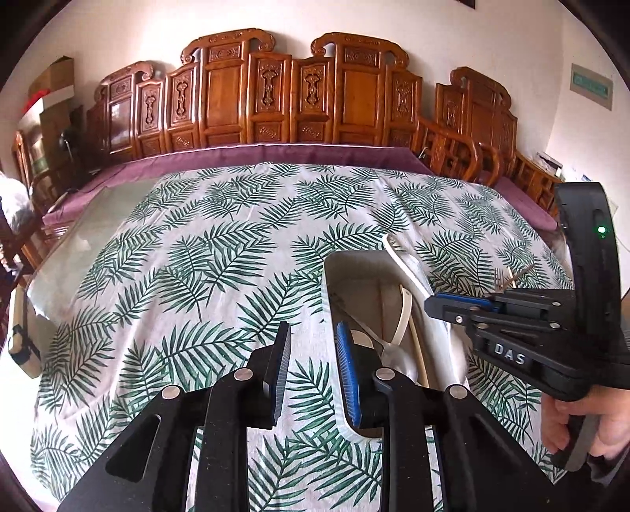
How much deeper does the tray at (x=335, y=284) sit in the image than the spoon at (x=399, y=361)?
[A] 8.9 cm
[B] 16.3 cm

A

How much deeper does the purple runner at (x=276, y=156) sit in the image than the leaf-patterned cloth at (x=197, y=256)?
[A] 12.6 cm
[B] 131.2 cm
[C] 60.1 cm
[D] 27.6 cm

C

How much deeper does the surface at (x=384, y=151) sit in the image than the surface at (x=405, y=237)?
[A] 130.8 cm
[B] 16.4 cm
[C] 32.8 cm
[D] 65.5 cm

D

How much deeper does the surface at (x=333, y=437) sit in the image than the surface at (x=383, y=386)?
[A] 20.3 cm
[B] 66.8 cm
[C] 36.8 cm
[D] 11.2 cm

D

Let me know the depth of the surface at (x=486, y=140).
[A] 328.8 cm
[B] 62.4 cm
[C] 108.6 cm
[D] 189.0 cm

C

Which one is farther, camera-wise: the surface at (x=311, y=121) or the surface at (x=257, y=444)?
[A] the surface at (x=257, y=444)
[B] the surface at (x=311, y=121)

B

